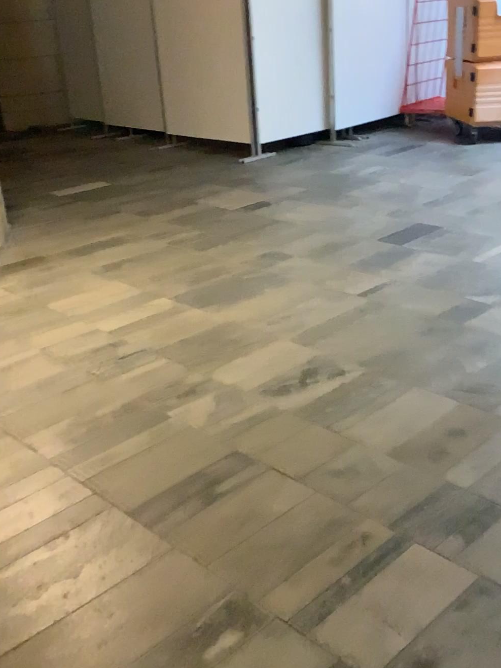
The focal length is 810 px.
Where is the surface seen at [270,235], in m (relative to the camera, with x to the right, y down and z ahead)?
(0.12, -0.61, 4.96)

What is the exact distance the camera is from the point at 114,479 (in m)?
2.65

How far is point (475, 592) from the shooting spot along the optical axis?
205 cm

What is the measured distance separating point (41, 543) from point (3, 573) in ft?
0.47

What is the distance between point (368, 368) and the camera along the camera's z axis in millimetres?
3250

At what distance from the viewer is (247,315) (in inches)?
152

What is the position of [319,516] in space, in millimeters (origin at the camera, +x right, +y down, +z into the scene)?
(203, 535, 2389)

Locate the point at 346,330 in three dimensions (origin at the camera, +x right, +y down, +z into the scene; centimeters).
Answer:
(43, -2, 360)

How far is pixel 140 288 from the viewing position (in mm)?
4284

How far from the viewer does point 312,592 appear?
6.87ft

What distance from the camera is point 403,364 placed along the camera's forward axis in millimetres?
3259

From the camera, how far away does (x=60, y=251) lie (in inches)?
194

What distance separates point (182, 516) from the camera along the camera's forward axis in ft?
8.00

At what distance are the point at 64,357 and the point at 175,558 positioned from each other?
59.9 inches

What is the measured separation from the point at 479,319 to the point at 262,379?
1083 millimetres

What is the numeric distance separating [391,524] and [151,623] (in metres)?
0.73
